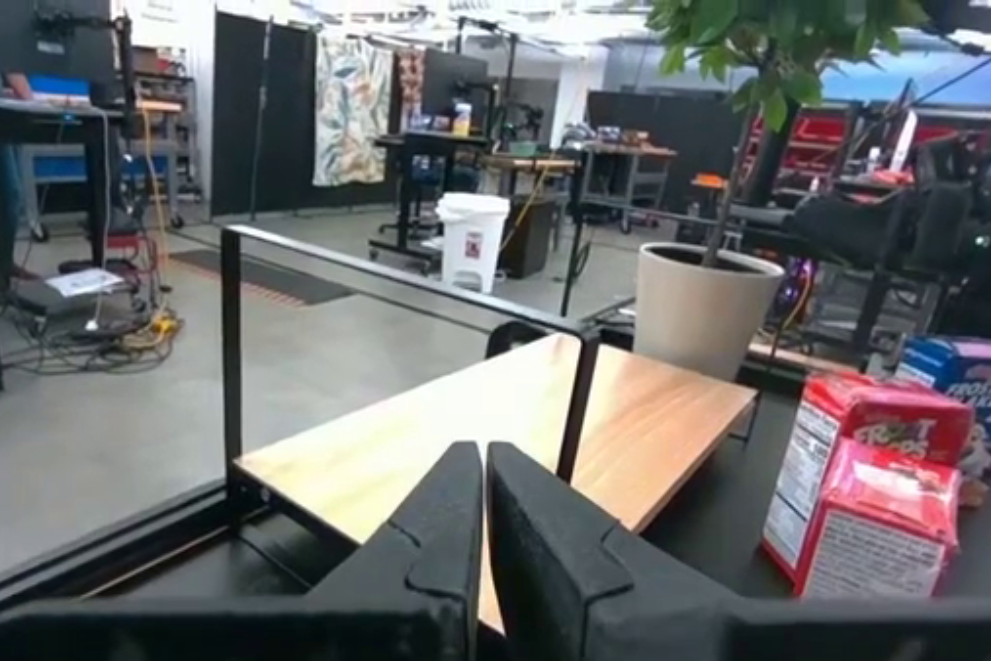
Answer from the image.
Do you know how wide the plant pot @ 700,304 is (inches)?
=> 4.4 in.
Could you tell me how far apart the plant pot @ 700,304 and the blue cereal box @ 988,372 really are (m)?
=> 0.206 m.
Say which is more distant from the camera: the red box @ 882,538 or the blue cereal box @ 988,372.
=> The blue cereal box.
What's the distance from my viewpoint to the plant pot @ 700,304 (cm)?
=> 57.2 cm.
